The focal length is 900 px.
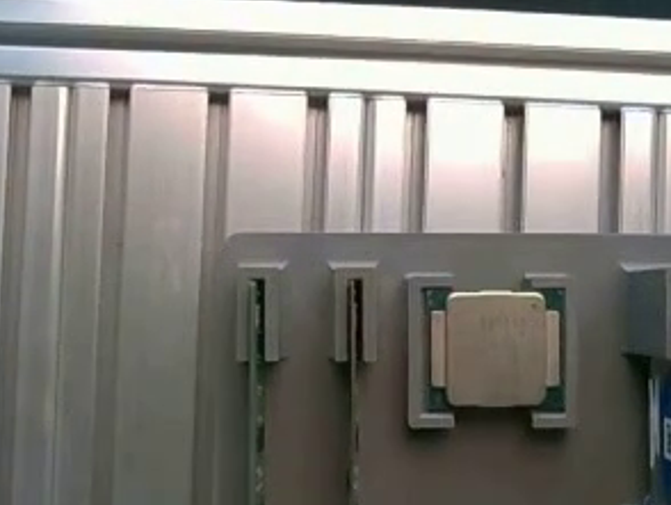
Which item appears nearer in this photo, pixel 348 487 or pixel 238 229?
pixel 348 487

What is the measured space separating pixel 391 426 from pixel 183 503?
0.09m

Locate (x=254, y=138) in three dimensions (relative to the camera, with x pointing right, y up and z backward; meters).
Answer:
(-0.033, 0.046, -0.362)

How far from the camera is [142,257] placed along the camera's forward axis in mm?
357

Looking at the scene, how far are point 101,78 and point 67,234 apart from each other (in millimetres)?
64

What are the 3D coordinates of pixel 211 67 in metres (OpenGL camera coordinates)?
(-0.050, 0.074, -0.364)

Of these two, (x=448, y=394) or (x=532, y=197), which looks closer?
(x=448, y=394)

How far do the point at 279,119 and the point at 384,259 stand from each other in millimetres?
70

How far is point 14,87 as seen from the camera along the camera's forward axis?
0.36 meters

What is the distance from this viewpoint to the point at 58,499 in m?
0.35

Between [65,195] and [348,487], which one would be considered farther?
[65,195]

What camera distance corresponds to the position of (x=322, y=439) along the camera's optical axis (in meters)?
0.35

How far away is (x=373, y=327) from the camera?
33.0 centimetres

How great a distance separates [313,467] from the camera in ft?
1.14

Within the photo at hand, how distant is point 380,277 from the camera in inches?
13.90

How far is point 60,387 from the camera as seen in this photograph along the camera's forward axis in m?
0.35

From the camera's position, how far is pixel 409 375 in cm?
34.1

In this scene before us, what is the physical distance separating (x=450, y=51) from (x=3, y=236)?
19.5cm

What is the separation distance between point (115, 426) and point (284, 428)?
0.220ft

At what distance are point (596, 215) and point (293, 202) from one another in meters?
0.12

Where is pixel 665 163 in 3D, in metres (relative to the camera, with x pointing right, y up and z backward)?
(0.135, 0.036, -0.369)
